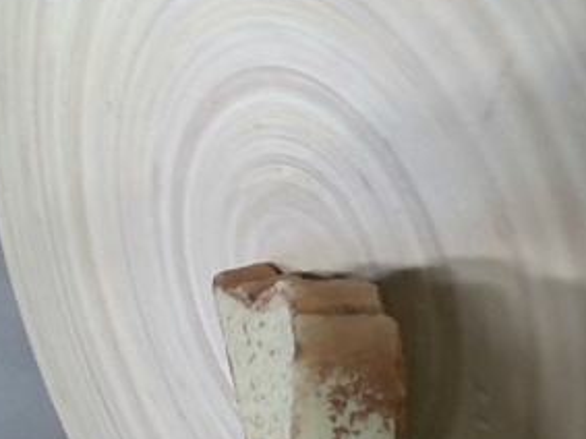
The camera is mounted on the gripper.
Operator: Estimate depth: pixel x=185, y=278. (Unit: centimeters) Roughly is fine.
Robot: Pixel x=185, y=278 sits about 28 centimetres away.
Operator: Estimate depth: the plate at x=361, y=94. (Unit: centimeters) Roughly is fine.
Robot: The plate at x=361, y=94 sits about 20 centimetres away.
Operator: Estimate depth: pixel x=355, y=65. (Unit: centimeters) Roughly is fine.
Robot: Pixel x=355, y=65 sits about 19 centimetres away.
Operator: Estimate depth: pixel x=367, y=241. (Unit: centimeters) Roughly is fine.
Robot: Pixel x=367, y=241 sits about 21 centimetres away.
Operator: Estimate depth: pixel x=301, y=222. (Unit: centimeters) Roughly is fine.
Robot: Pixel x=301, y=222 sits about 23 centimetres away.
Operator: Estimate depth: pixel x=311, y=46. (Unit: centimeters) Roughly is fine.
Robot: Pixel x=311, y=46 sits about 21 centimetres away.
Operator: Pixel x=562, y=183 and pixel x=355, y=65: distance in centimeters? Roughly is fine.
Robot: Around 7 centimetres.
